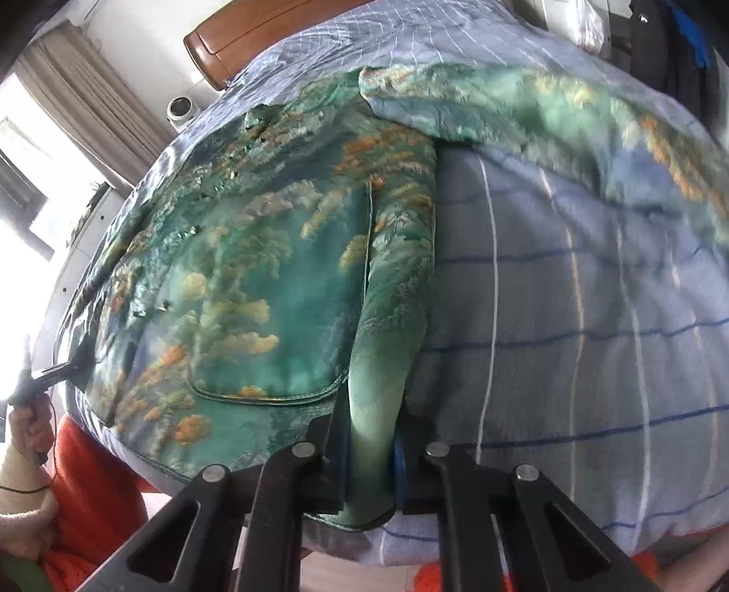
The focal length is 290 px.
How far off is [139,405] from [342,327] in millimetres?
190

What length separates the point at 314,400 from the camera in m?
0.124

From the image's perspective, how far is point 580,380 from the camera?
10.3 cm

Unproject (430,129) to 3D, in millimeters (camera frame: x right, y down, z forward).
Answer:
(55, -143, 215)

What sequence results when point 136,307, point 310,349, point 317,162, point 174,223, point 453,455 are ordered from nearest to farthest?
point 453,455 < point 310,349 < point 317,162 < point 136,307 < point 174,223

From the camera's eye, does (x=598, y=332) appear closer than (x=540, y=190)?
Yes

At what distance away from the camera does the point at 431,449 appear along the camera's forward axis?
0.075 m

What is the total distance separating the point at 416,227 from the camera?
5.79 inches

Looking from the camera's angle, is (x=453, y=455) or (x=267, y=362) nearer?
(x=453, y=455)

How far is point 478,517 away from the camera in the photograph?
0.157 ft

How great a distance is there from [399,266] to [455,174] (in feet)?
0.348

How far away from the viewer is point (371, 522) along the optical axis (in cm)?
7.9

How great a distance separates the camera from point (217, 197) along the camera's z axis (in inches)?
11.79

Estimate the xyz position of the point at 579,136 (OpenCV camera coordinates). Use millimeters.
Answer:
(168, -131, 158)

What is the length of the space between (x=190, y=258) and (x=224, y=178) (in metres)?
0.158

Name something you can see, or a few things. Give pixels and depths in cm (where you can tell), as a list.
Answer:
- wooden headboard (250,33)
- jacket (250,275): 18.3 cm
- grey-blue checked sheet (577,323): 11.6 cm

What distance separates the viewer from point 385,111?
0.241m

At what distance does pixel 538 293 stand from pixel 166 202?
0.523 m
